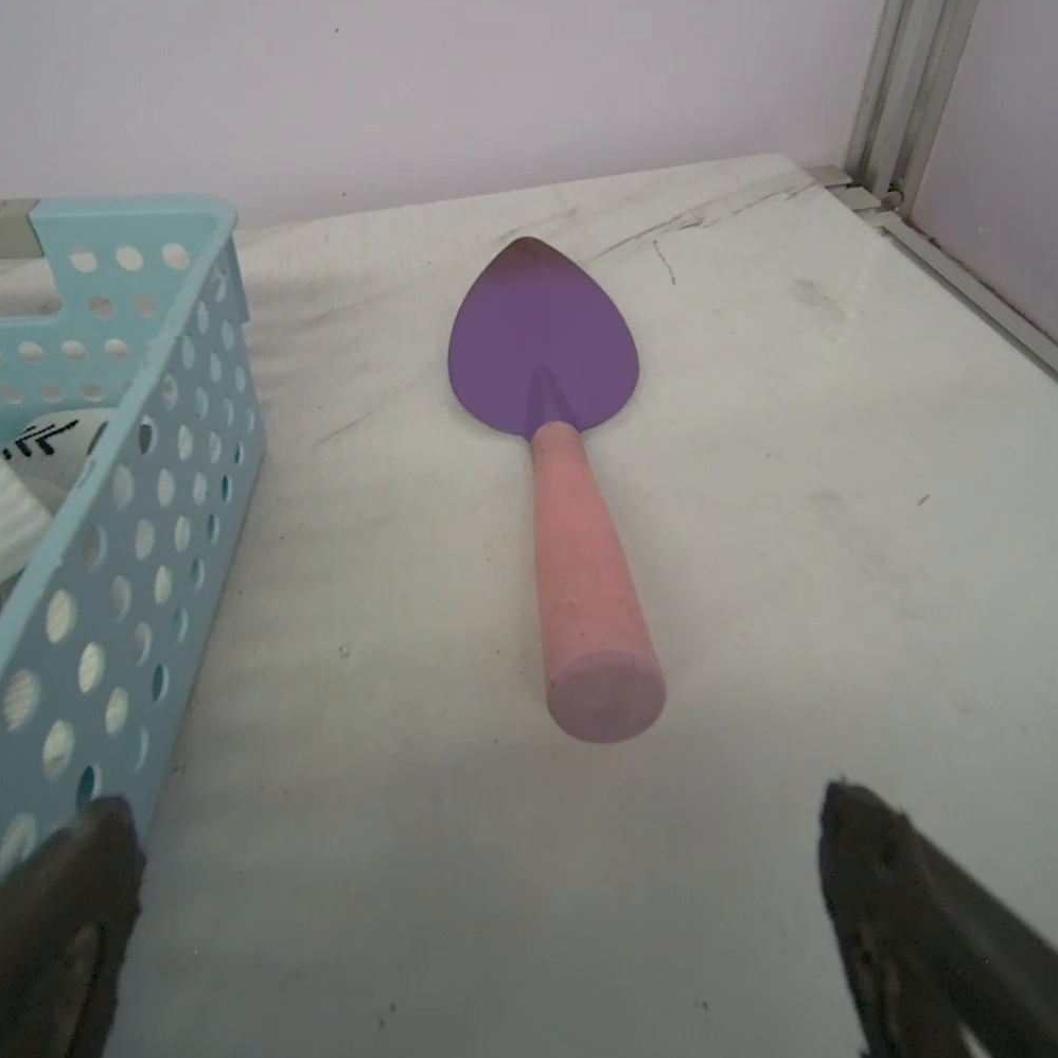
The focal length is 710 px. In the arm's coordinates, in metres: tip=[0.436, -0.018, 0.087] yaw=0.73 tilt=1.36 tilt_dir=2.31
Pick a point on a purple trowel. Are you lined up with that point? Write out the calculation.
Purple trowel: pixel (564, 482)
Where the gripper would land if it went straight down: (493, 1000)
Gap right in the picture ≈ 0.024 m
Gap up in the picture ≈ 0.106 m
Picture right, in the arm's axes = (cos(yaw), sin(yaw)) = (cos(0.73), sin(0.73)) = (0.745, 0.667)
Picture up, in the arm's axes = (-sin(yaw), cos(yaw)) = (-0.667, 0.745)
Move = gap right * picture right + gap up * picture up = 0.024 * (0.745, 0.667) + 0.106 * (-0.667, 0.745) = (-0.053, 0.095) m
Target = tip + move = (0.436, -0.018) + (-0.053, 0.095) = (0.383, 0.077) m
Length of the move = sqrt((-0.053)^2 + 0.095^2) = 0.109 m
Lined up (within 0.02 m)? 0.109 >= 0.02, so no
